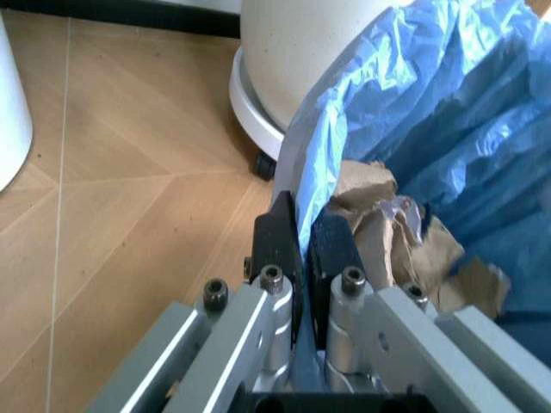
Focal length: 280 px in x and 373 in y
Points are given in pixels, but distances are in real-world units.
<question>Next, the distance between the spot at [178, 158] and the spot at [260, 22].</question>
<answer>about 0.273 m</answer>
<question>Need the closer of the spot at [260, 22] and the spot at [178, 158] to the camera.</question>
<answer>the spot at [260, 22]</answer>
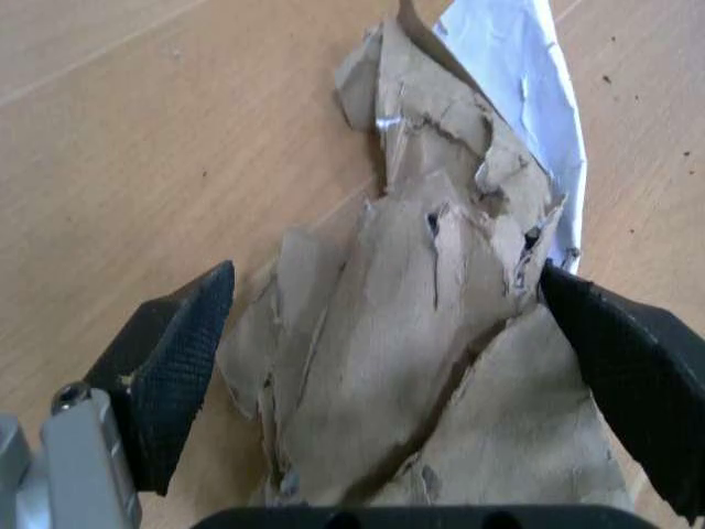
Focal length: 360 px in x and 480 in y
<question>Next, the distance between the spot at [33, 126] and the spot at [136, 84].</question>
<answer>about 0.049 m</answer>
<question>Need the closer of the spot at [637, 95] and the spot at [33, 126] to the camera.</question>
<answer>the spot at [33, 126]</answer>
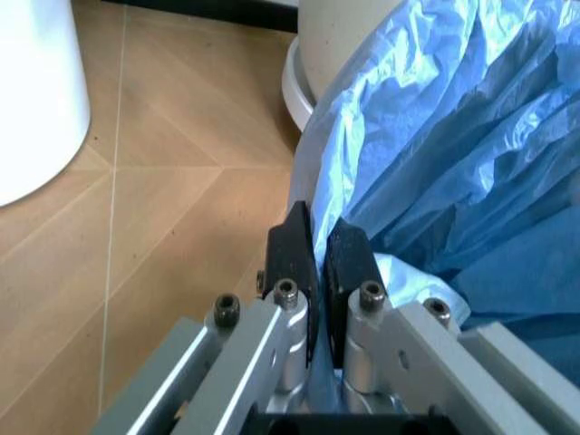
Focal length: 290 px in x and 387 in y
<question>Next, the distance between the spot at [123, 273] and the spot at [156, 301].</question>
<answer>about 0.061 m</answer>
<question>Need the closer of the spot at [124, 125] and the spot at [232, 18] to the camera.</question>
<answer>the spot at [124, 125]</answer>
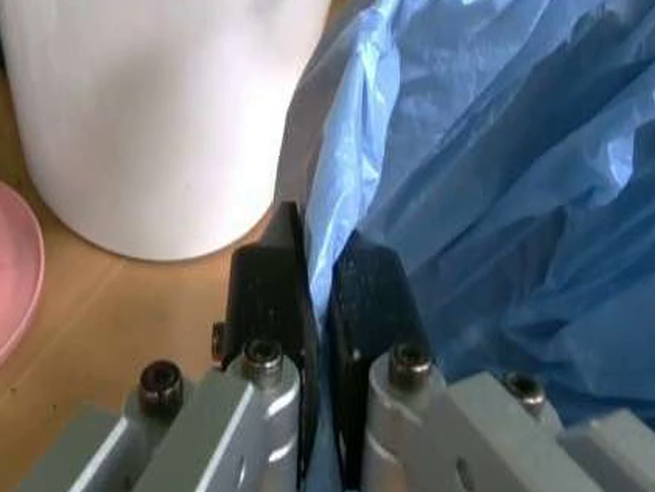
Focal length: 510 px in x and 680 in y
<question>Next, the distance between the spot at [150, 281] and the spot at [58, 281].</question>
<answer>about 0.096 m</answer>
